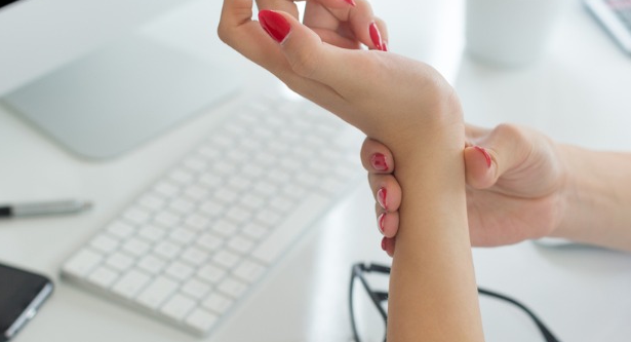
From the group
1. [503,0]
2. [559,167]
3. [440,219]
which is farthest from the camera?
[503,0]

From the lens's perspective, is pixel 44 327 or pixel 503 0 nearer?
pixel 44 327

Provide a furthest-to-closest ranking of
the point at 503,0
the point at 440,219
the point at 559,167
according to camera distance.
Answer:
the point at 503,0, the point at 559,167, the point at 440,219

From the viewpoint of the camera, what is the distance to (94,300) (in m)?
0.75

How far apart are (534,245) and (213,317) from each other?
29 centimetres

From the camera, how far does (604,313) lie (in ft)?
2.56

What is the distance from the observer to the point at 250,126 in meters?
0.92

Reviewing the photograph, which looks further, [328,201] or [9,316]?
[328,201]

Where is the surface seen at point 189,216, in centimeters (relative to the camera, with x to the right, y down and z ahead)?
(-11, 4, 81)

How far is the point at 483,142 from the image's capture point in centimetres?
72

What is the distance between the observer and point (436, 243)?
654 millimetres

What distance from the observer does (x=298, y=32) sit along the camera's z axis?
0.60 m

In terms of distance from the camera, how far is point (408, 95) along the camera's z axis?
658mm

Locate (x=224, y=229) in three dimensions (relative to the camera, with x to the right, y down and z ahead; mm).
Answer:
(-77, 49, 805)

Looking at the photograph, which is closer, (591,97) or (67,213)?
(67,213)

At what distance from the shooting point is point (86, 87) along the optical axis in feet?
3.12

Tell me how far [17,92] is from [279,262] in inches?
13.3

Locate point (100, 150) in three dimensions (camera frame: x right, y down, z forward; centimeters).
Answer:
(-20, -2, 89)

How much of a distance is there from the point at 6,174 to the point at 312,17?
328 mm

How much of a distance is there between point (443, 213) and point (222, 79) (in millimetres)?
389

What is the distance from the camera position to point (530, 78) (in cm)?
104

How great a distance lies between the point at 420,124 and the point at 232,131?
280mm

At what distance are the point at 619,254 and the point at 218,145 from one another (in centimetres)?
37
